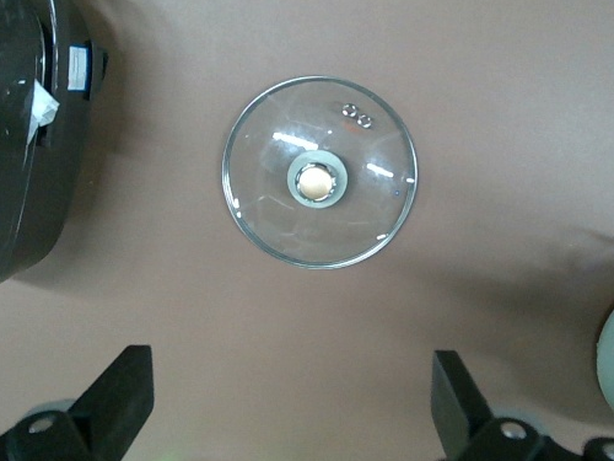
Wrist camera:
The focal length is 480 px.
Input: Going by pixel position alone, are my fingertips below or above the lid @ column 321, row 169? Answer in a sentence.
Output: The fingertips appear below the lid @ column 321, row 169 in the picture.
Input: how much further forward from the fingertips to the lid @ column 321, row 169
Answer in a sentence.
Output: In the pointing direction, the distance still to close between the jaws and the lid @ column 321, row 169 is 38.6 cm.
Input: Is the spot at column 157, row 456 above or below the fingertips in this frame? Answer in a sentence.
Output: The spot at column 157, row 456 appears below the fingertips in the frame.
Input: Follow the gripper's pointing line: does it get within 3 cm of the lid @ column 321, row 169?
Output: No.
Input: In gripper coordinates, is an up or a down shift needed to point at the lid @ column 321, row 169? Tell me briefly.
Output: You'd move up.
